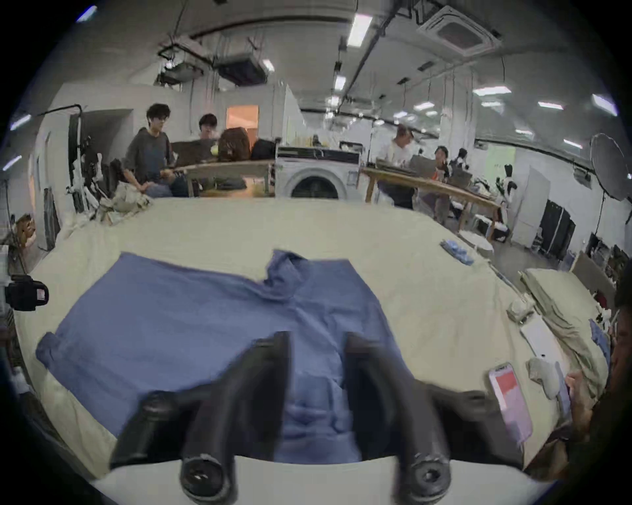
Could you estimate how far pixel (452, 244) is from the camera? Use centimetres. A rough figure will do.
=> Around 56 cm.
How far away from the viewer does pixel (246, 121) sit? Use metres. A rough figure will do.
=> Maybe 4.75 m.
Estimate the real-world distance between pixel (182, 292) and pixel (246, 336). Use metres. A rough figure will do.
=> About 0.16 m.
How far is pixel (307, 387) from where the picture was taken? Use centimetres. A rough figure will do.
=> Somewhere near 18 cm.
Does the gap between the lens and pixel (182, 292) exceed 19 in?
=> no
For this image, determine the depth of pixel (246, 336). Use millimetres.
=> Around 232 mm.
